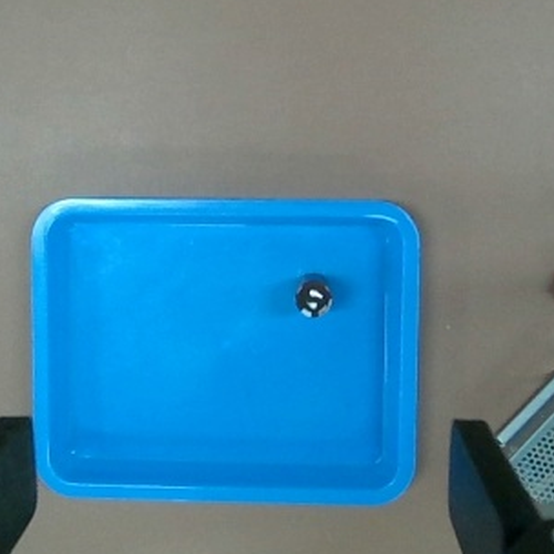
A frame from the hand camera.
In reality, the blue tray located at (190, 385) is 33.0 cm wide.
